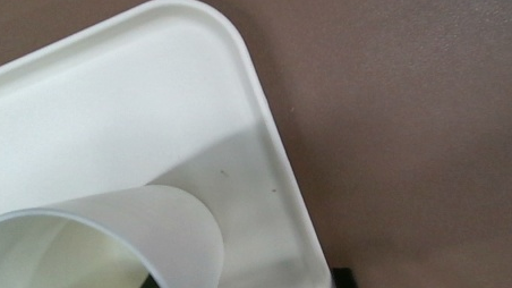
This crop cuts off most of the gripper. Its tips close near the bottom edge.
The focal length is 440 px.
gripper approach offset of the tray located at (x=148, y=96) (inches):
1.6
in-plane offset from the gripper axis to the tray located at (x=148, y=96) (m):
left: 0.047, then up: 0.069
